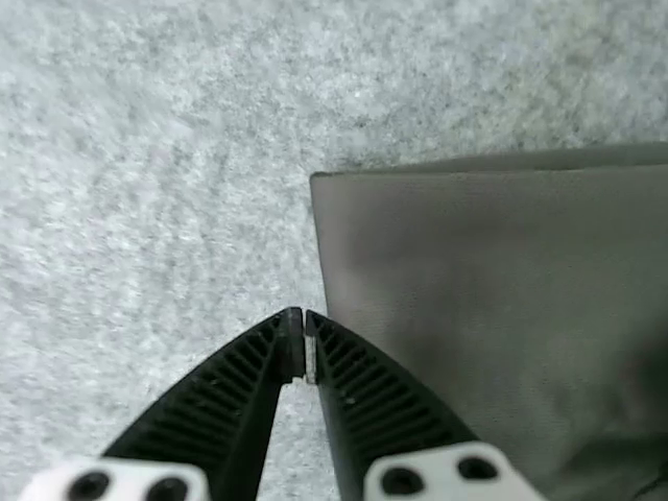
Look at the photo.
is the surface at (291, 335) closer than 0.05 m to the camera
Write 1 for yes and 0 for no. 0
What's the distance from my viewpoint to the surface at (124, 289)? (Unit: m) 0.162
please estimate depth for the surface at (247, 117)
(Unit: m) 0.140
What's the depth of the surface at (284, 207) in this frame? (Unit: m) 0.151
Depth estimate for the surface at (350, 249), please. (Unit: m) 0.152
